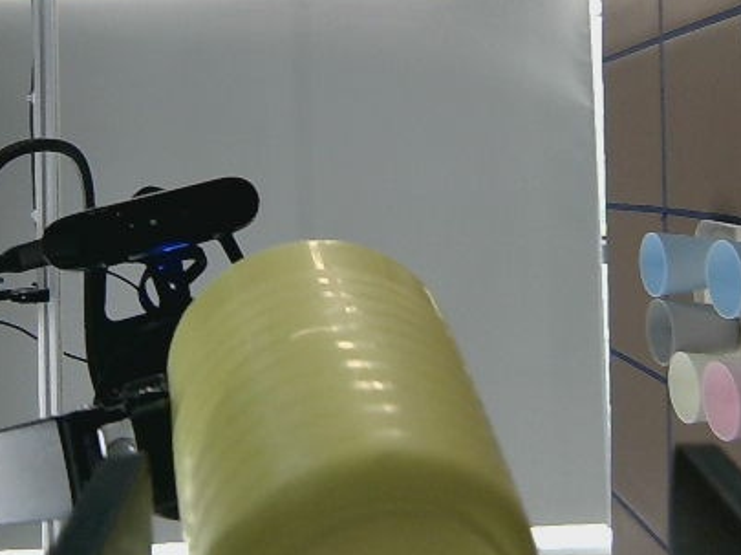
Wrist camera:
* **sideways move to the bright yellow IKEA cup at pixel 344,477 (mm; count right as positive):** -12
